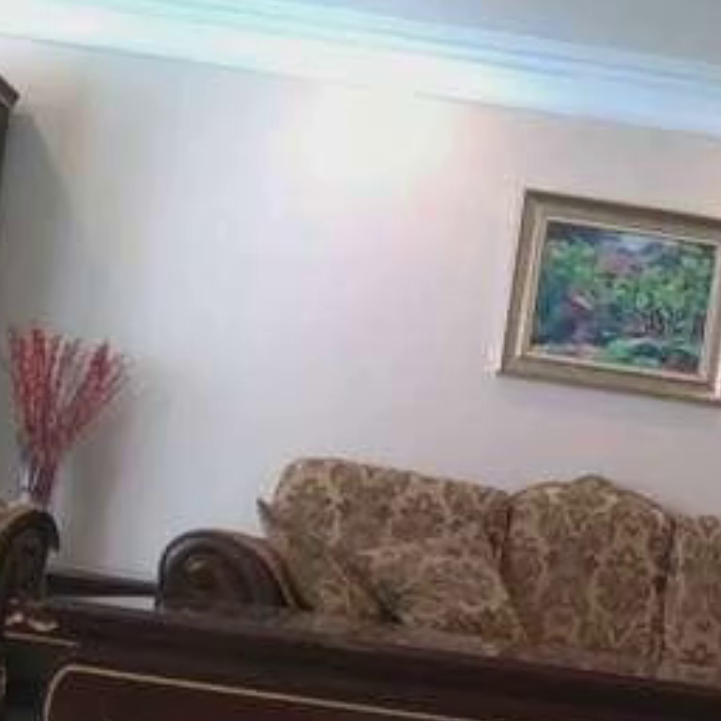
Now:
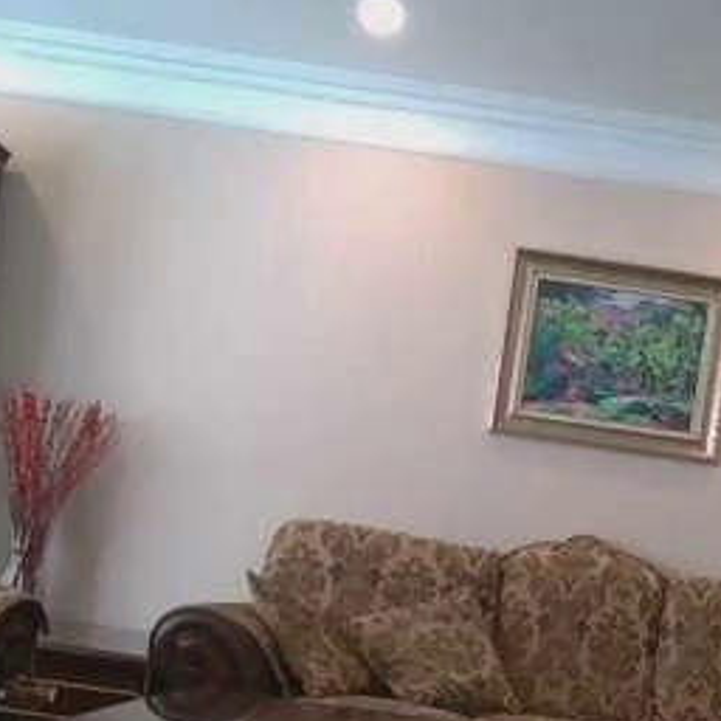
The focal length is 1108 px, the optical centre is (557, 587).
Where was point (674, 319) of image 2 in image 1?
[682, 262]
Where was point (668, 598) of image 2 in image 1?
[677, 535]
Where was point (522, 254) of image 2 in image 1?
[530, 196]
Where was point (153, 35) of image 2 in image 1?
out of view
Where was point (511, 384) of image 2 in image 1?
[519, 326]
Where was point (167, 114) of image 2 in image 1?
[175, 55]
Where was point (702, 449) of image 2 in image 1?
[711, 391]
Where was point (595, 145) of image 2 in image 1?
[603, 87]
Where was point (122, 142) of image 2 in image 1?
[130, 83]
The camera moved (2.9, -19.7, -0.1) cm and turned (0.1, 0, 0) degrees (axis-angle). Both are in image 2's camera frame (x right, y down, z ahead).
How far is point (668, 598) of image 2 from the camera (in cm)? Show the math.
In image 1: (677, 535)
Lens distortion: small
Without the rotation = (677, 535) rotated by (-0.1, 0, 0) degrees = (677, 537)
Shift in y = 537 - 598 = -61 px
Pixels from centre = 537 - 587 = -50 px
Depth = (focal length × move down - pixels from centre × move ahead) / shift = (1108 × (-19.7) - (-50) × (-0.1)) / (-61) = (-21827.6 - 5) / (-61) = -21832.6 / (-61) = 357.9 cm
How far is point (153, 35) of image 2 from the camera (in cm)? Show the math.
In image 1: out of view, so can't triangulate
Estimated depth ≈ 369.6 cm
